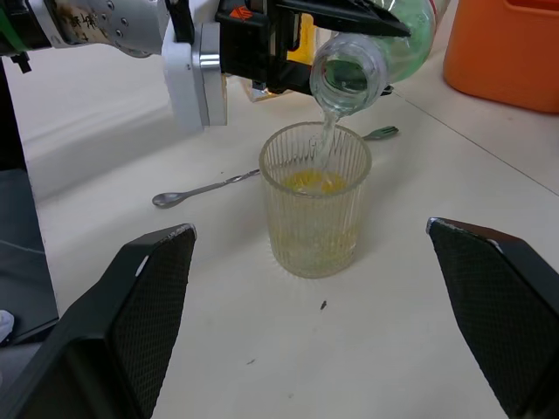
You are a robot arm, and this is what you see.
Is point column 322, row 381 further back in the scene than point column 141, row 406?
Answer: yes
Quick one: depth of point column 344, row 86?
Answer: The camera is 19.9cm from point column 344, row 86.
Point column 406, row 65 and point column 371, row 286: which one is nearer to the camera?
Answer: Point column 406, row 65 is closer.
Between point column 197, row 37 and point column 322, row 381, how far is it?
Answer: About 21.1cm apart.
